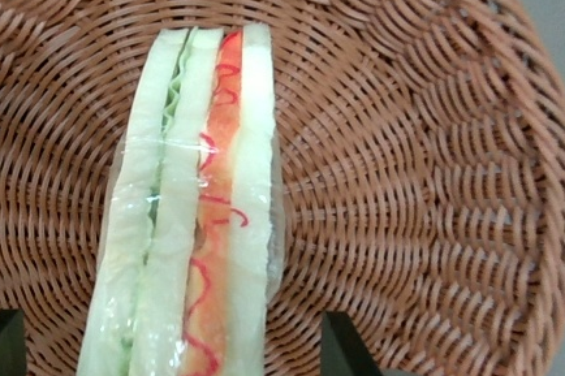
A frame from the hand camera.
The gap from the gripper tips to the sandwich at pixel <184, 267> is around 32 millimeters.
